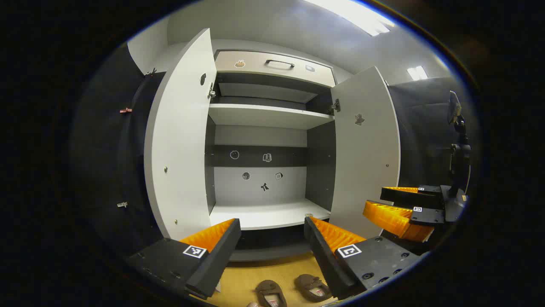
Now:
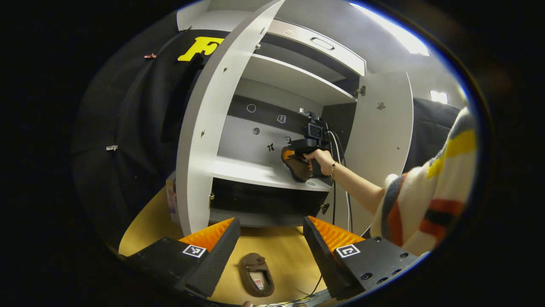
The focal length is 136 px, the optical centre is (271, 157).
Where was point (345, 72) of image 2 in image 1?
[314, 89]
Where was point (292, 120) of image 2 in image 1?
[278, 155]
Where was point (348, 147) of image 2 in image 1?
[338, 173]
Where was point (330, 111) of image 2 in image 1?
[313, 134]
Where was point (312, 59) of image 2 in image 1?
[275, 87]
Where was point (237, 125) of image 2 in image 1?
[227, 174]
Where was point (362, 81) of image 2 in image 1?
[334, 93]
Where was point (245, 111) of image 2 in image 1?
[229, 159]
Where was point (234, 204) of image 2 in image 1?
[244, 247]
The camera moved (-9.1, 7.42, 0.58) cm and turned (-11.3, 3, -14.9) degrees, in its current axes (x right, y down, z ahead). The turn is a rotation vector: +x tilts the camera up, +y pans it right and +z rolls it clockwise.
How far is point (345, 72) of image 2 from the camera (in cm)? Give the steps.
In image 1: (314, 89)
Lens distortion: too large to triangulate
Depth ≈ 45.9 cm
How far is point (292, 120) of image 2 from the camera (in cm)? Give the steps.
In image 1: (278, 155)
Lens distortion: too large to triangulate
Depth ≈ 67.0 cm
